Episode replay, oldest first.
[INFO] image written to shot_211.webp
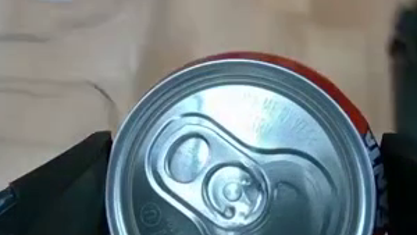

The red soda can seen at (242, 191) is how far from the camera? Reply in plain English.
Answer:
9.5cm, roughly.
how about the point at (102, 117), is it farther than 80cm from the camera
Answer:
Nope.
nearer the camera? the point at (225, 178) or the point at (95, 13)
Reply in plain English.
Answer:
That's the point at (225, 178).
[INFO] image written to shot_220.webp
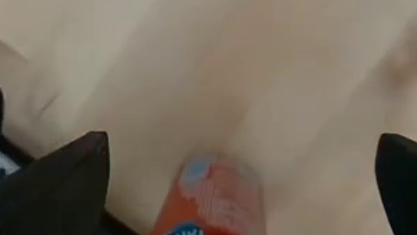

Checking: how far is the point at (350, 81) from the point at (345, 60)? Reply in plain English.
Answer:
My estimate is 1.5cm.
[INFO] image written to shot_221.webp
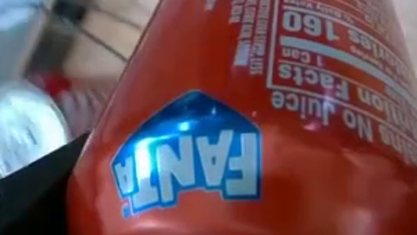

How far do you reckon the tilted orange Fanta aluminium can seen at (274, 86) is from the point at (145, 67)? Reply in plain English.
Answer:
2.7cm
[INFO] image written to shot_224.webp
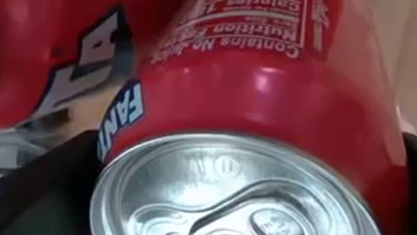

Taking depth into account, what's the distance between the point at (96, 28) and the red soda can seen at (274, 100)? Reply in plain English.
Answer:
roughly 6.4cm
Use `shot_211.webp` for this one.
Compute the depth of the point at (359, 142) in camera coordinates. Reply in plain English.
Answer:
The camera is 9.2cm from the point at (359, 142).
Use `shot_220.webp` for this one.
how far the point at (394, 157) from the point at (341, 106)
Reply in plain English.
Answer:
Looks like 21.7cm.
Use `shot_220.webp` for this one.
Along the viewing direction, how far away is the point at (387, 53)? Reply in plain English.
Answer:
29.7cm.
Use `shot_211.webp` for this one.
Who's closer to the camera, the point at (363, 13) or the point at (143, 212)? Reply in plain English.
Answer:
The point at (143, 212).
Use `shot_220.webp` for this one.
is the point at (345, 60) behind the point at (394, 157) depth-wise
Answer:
Yep.
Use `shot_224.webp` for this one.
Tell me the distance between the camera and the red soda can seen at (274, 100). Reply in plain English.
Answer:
Approximately 7.3cm.
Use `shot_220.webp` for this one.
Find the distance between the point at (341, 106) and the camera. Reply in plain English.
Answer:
About 30.8cm.
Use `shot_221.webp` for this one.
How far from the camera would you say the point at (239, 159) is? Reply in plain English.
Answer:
6.3cm, roughly.
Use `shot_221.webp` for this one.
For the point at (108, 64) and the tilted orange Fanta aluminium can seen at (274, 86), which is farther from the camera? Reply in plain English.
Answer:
The point at (108, 64) is further away.
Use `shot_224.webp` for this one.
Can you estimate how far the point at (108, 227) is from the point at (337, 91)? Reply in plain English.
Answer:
Estimated: 5.0cm.
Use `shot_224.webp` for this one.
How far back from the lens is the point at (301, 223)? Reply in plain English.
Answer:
The depth is 7.8cm.
